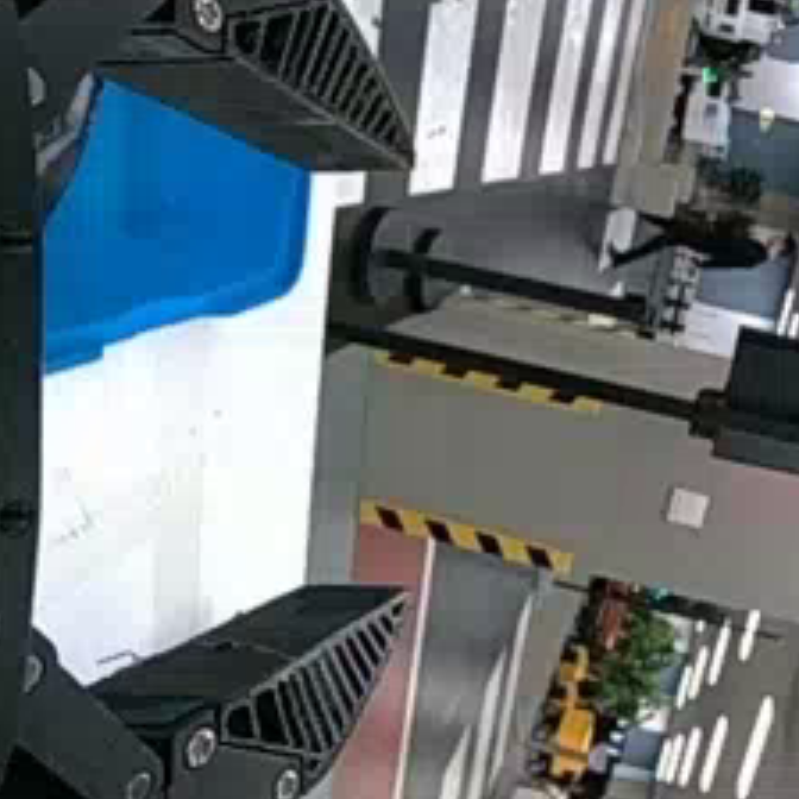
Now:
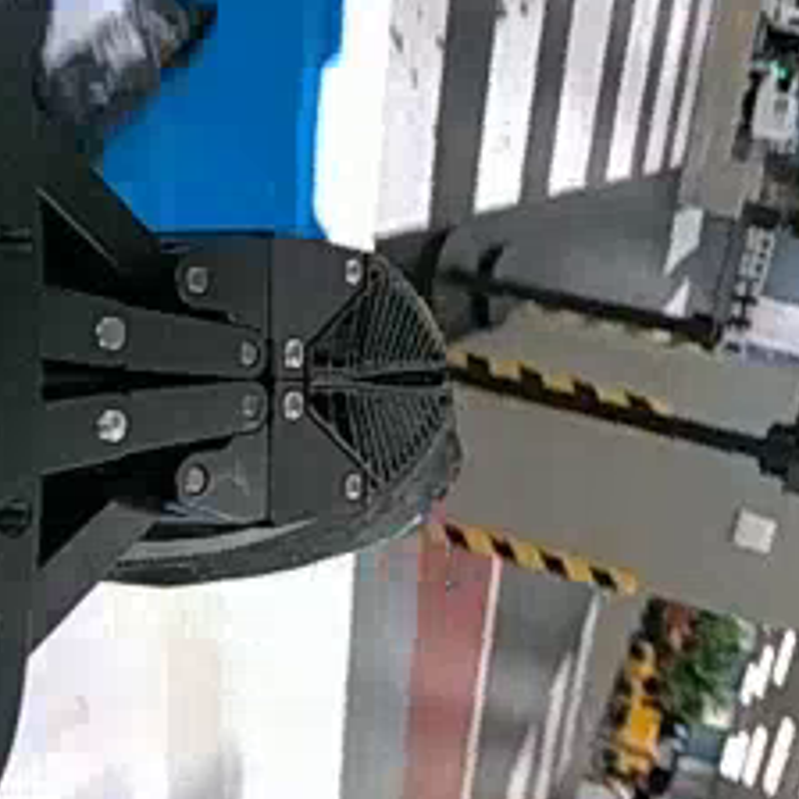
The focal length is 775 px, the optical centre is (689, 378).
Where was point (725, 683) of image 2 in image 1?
[660, 684]
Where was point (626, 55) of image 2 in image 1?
[558, 51]
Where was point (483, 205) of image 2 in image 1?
[417, 187]
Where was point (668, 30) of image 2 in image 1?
[601, 30]
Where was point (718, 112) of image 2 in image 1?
[650, 114]
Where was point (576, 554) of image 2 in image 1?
[511, 534]
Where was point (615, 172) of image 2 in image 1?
[548, 165]
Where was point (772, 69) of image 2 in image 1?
[703, 74]
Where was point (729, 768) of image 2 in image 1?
[664, 771]
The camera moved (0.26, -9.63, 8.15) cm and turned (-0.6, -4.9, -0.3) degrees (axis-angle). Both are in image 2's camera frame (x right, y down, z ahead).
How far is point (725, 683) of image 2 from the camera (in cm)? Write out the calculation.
In image 1: (660, 684)
Lens distortion: small
With the camera's turn undone = (660, 684) rotated by (0.6, 4.9, 0.3) degrees = (725, 675)
Shift in y = 675 − 683 = -8 px, too small to triangulate
Depth ≈ 1076.2 cm
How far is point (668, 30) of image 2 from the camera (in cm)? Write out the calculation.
In image 1: (601, 30)
Lens distortion: small
With the camera's turn undone = (601, 30) rotated by (0.6, 4.9, 0.3) degrees = (669, 22)
Shift in y = 22 − 30 = -8 px, too small to triangulate
Depth ≈ 478.3 cm
